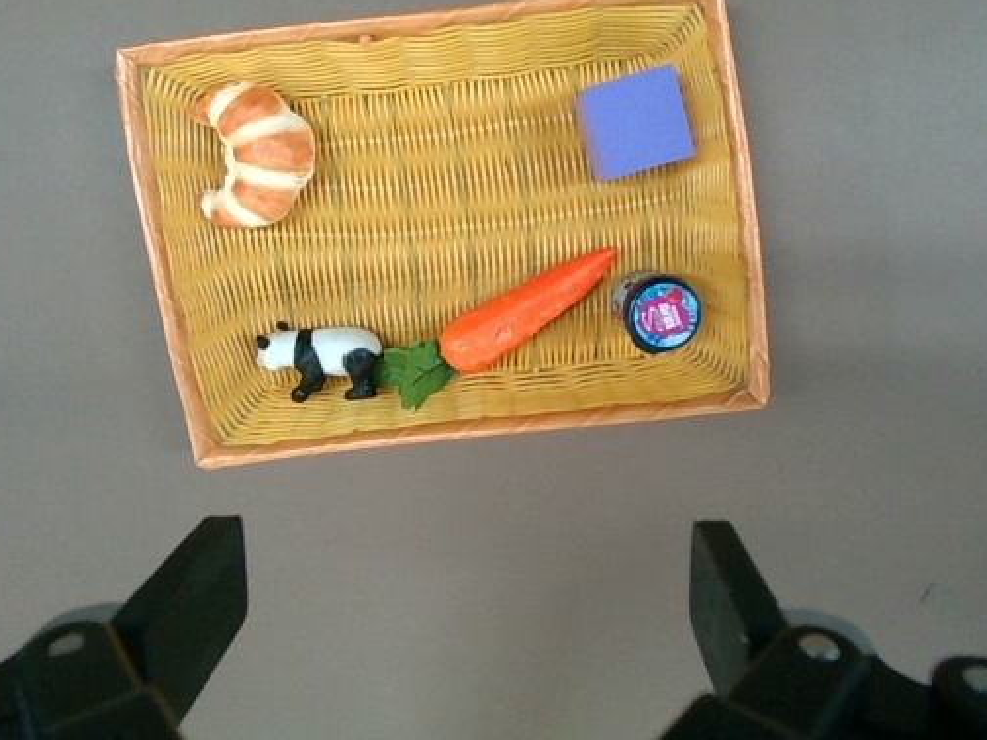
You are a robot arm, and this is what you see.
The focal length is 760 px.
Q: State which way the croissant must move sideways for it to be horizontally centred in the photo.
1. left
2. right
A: 2. right
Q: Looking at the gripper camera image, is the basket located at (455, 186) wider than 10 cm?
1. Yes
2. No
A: 1. Yes
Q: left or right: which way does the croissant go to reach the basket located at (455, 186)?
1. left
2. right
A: 2. right
